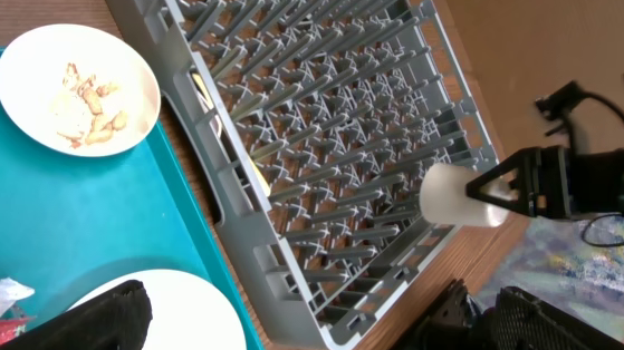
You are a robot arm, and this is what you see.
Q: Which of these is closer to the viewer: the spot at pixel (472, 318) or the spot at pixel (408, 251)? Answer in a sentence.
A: Depth-wise, of the spot at pixel (472, 318) and the spot at pixel (408, 251), the nearer is the spot at pixel (408, 251).
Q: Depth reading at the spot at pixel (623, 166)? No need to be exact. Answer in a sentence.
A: The camera sees the spot at pixel (623, 166) at a depth of 0.30 meters.
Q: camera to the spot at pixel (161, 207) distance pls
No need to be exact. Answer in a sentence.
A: Measured from the camera, the spot at pixel (161, 207) is 0.38 meters away.
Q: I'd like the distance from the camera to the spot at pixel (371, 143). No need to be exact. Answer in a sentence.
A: From the viewpoint of this photo, the spot at pixel (371, 143) is 0.57 meters away.
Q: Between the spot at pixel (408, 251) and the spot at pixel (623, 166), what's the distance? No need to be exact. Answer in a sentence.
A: The segment joining the spot at pixel (408, 251) and the spot at pixel (623, 166) has a length of 0.27 meters.
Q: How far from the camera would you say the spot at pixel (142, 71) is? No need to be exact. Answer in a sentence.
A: The camera sees the spot at pixel (142, 71) at a depth of 0.35 meters.
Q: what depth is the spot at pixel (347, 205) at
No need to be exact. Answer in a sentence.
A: Judging by eye, the spot at pixel (347, 205) is 0.51 meters from the camera.
